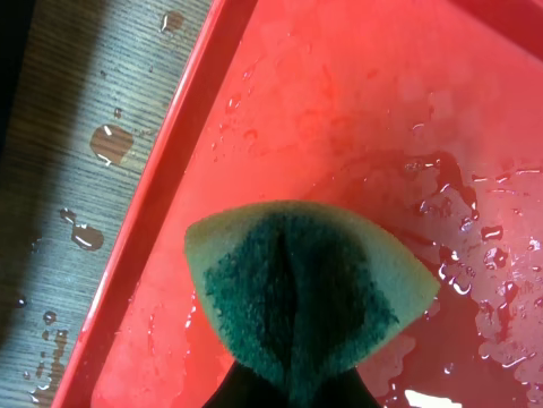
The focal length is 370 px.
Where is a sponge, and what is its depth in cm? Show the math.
Location: (313, 287)
Edge pixels: (243, 206), (366, 356)
Apparent size = √((366 - 243)² + (356 - 206)²) = 194 px
Real size ≈ 4.2 cm
Depth = focal length · real size / apparent size = 370 · 4.2 / 194 = 8.0 cm
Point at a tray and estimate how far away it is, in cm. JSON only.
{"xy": [449, 117], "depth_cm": 17.3}
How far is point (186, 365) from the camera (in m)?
0.187
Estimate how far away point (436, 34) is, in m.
0.163
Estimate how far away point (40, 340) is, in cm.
17.5
